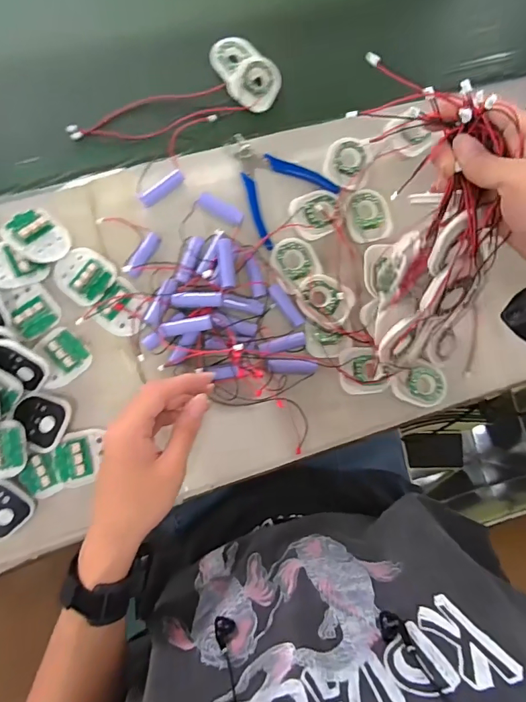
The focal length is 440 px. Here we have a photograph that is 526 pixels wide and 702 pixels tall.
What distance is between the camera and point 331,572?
0.372m

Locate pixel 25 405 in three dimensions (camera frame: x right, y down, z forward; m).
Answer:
(-0.229, 0.053, 0.428)

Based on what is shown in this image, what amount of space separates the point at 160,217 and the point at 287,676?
1.335 feet

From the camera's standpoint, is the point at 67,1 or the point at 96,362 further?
the point at 67,1

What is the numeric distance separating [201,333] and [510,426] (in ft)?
3.394

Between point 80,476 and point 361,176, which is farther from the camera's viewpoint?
point 361,176

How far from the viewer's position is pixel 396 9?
26.01 inches

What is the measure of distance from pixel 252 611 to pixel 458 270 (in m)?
0.306

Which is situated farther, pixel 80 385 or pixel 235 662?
pixel 80 385

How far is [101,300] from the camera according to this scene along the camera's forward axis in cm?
43.8

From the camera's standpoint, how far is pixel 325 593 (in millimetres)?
342

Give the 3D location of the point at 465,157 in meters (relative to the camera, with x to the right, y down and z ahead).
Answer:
(0.138, -0.131, 0.301)

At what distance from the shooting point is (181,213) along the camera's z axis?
0.466 m

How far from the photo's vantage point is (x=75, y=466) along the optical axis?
413 mm

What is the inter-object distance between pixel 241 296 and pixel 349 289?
4.55 inches

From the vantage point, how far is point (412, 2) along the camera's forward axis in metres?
0.656

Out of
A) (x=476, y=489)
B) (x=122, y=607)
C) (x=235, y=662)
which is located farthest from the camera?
(x=476, y=489)

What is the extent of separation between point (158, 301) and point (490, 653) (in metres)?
0.364

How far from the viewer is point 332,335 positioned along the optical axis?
463 mm

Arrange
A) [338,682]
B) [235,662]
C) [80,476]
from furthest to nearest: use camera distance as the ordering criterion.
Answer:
1. [80,476]
2. [235,662]
3. [338,682]

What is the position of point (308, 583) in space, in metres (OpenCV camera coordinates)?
(0.036, 0.185, 0.353)

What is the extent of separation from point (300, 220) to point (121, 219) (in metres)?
0.188

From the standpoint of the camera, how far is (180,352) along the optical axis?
1.424 feet
